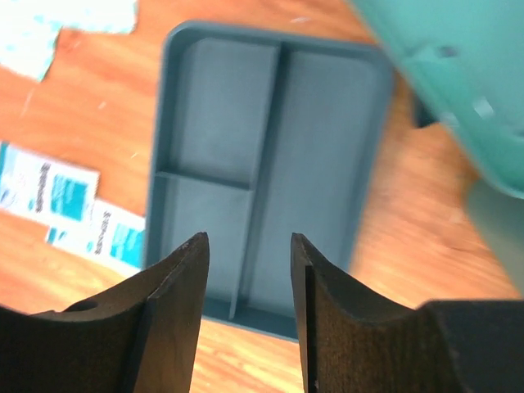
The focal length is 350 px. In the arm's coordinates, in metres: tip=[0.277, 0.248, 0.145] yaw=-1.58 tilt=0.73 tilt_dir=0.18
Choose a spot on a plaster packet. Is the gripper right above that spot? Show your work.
Plaster packet: pixel (42, 188)
Where the gripper would land: (283, 195)
Gap right in the picture ≈ -0.211 m
Gap up in the picture ≈ 0.001 m
Picture right, in the arm's axes = (cos(yaw), sin(yaw)) = (cos(-1.58), sin(-1.58)) = (-0.009, -1.000)
Picture up, in the arm's axes = (-sin(yaw), cos(yaw)) = (1.000, -0.009)
Move = gap right · picture right + gap up · picture up = -0.211 · (-0.009, -1.000) + 0.001 · (1.000, -0.009) = (0.003, 0.211) m
Target = tip + move = (0.277, 0.248) + (0.003, 0.211) = (0.280, 0.459) m
Distance to move = √(0.003² + 0.211²) = 0.211 m
Lined up (within 0.02 m)? 0.211 ≥ 0.02, so no
